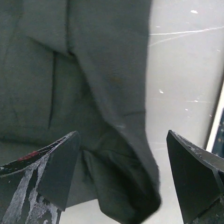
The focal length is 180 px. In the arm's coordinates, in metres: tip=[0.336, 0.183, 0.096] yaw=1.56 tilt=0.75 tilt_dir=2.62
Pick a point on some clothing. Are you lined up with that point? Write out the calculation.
Clothing: pixel (24, 70)
Spot straight below the gripper: (96, 116)
Gap right in the image ≈ -0.071 m
Gap up in the image ≈ 0.053 m
Image right, in the arm's axes = (cos(yaw), sin(yaw)) = (cos(1.56), sin(1.56)) = (0.011, 1.000)
Image up, in the arm's axes = (-sin(yaw), cos(yaw)) = (-1.000, 0.011)
Move = gap right × image right + gap up × image up = -0.071 × (0.011, 1.000) + 0.053 × (-1.000, 0.011) = (-0.054, -0.070) m
New position = tip + move = (0.336, 0.183) + (-0.054, -0.070) = (0.282, 0.113) m
Distance to move = √((-0.054)² + (-0.070)²) = 0.088 m
Lined up (within 0.02 m)? 0.088 ≥ 0.02, so no
